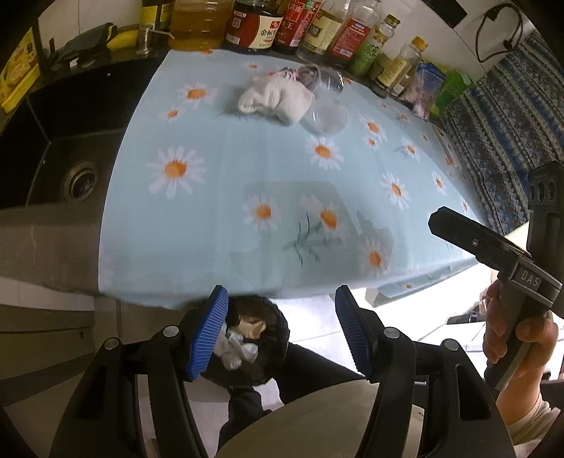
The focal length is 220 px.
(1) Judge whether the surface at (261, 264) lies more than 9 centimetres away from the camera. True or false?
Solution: true
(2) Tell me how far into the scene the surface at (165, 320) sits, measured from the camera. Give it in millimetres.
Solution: 837
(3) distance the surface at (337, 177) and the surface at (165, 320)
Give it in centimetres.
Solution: 95.1
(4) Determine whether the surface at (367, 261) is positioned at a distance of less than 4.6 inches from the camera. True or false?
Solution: false
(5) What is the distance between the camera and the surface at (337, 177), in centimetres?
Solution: 26.7
